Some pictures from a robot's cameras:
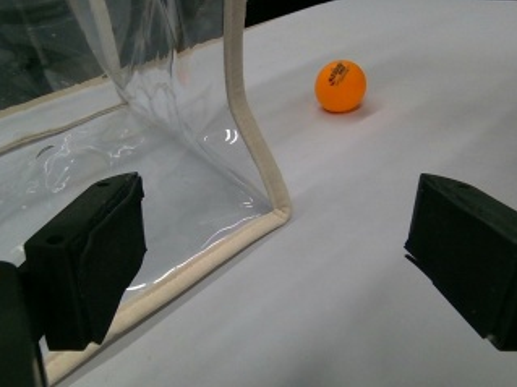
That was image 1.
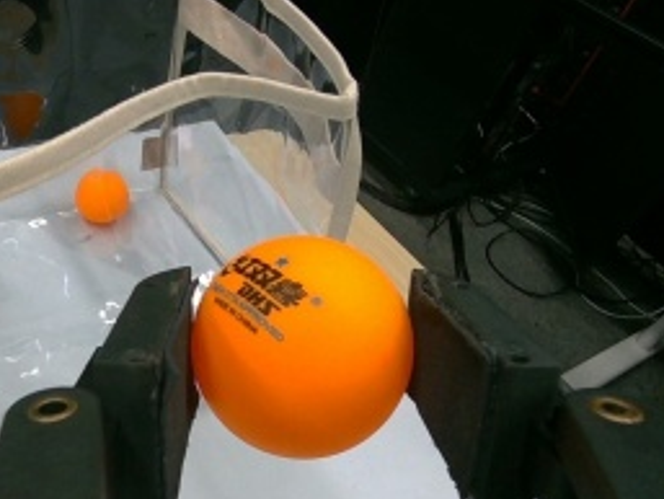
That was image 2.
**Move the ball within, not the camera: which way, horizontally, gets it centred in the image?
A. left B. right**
B. right

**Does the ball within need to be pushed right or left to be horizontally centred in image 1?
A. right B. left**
B. left

